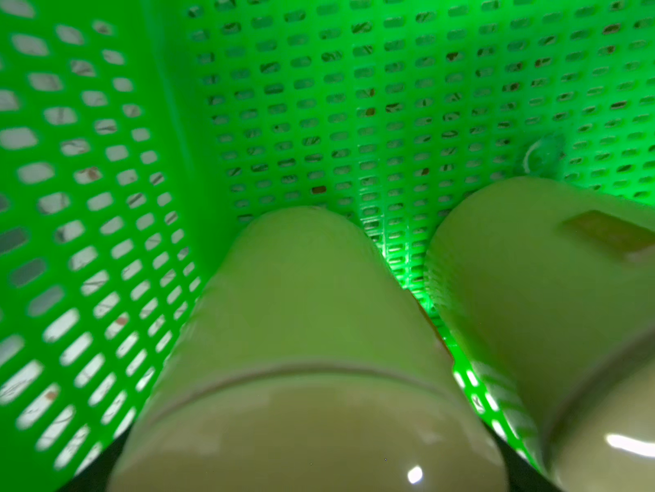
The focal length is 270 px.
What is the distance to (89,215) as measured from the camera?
0.075 meters

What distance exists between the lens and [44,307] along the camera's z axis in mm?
63

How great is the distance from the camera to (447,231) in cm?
12.5

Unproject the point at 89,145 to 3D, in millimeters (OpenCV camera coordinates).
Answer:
(-68, -27, 75)

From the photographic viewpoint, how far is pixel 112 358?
0.080 m

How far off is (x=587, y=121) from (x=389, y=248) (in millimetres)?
94

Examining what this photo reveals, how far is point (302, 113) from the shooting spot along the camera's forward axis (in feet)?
0.357

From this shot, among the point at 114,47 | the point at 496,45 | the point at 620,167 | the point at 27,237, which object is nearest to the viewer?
the point at 27,237

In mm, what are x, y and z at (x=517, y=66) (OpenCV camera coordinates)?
(72, -64, 107)

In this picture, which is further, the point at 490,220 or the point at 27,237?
the point at 490,220

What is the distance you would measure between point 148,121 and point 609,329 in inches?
5.69

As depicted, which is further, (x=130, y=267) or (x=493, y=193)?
(x=493, y=193)

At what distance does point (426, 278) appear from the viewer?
14.0 cm

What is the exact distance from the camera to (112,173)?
0.082m

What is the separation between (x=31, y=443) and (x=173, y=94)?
0.106 meters

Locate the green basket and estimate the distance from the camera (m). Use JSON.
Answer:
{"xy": [68, 170], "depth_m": 0.069}

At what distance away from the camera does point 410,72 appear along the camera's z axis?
4.16 inches

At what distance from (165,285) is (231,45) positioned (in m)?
0.086
